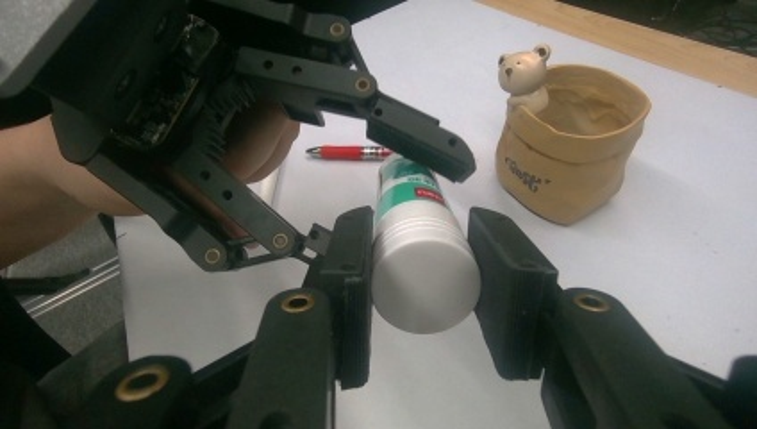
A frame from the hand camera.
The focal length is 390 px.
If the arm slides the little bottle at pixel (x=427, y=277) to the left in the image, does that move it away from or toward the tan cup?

Away from

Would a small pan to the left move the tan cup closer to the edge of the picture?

Yes

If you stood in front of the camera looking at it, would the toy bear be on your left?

Yes

